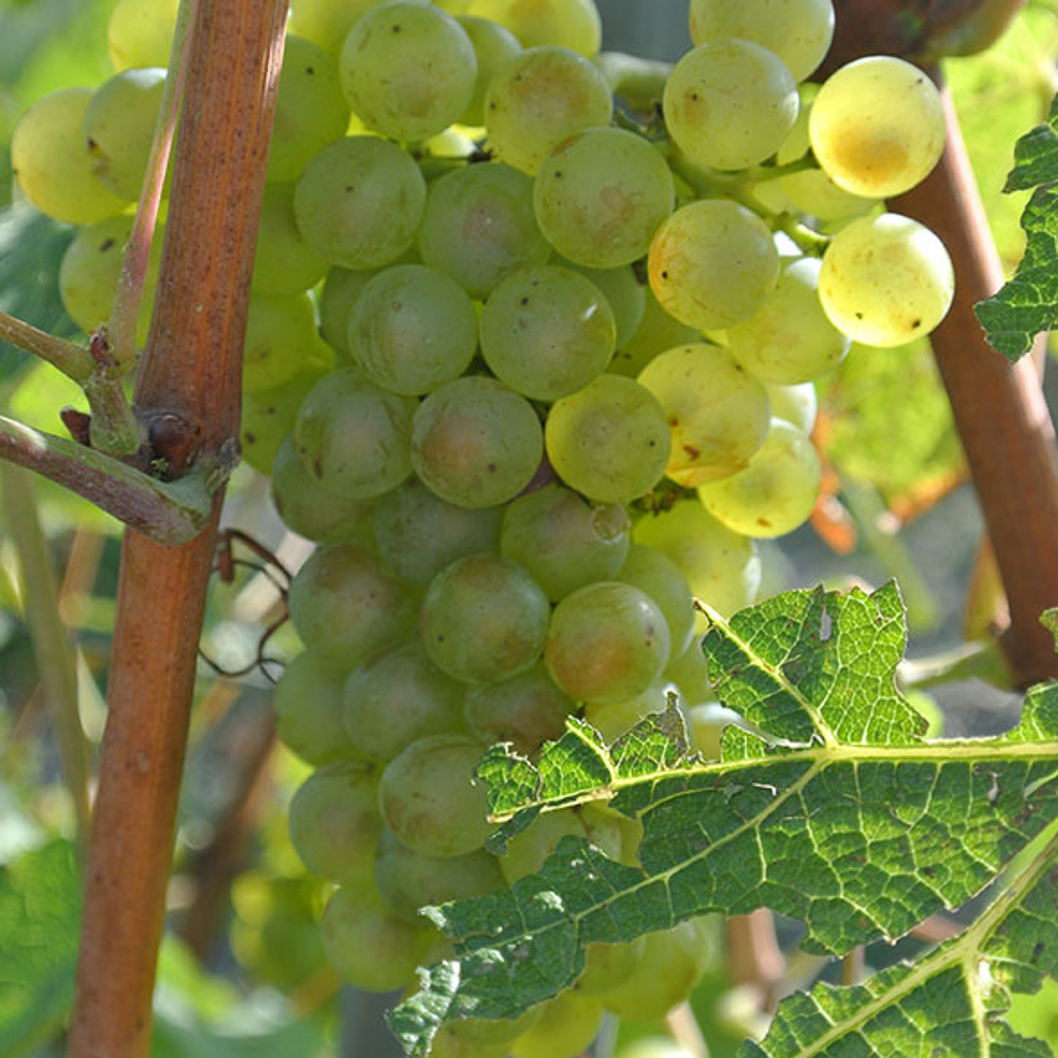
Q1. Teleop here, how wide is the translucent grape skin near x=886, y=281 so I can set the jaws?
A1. The translucent grape skin near x=886, y=281: about 0.014 m.

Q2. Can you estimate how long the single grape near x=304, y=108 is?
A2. 0.015 m.

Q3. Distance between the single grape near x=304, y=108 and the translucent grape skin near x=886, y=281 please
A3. My estimate is 0.064 m.

